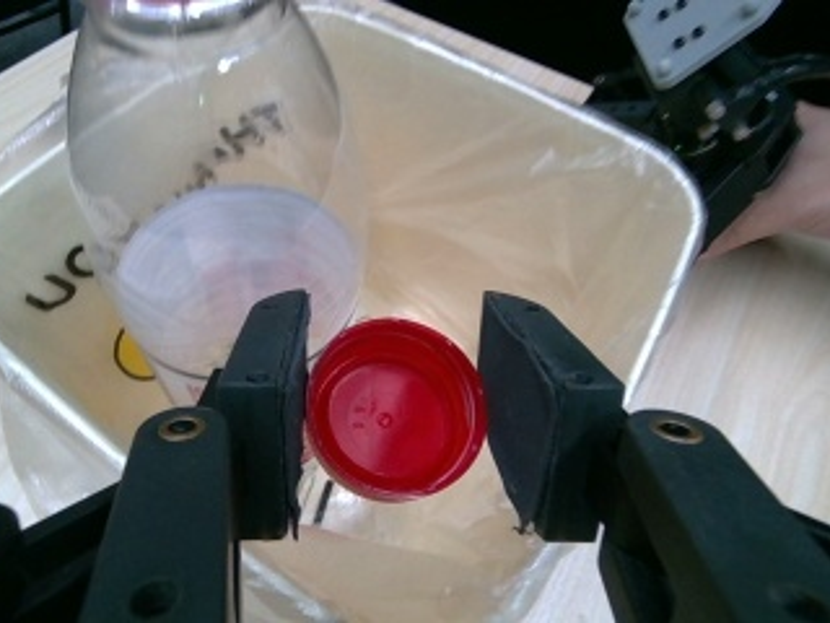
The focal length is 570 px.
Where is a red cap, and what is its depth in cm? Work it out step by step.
Location: (395, 419)
Edge pixels: (396, 320), (396, 499)
Apparent size = 499 − 320 = 179 px
Actual size ≈ 3.1 cm
Distance from the camera = focal length × actual size / apparent size = 570 × 3.1 / 179 = 9.9 cm
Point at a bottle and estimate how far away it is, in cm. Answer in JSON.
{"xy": [216, 170], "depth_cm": 9.6}
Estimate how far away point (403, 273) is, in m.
0.273
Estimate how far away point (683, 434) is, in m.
0.070
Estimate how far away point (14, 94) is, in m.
0.386
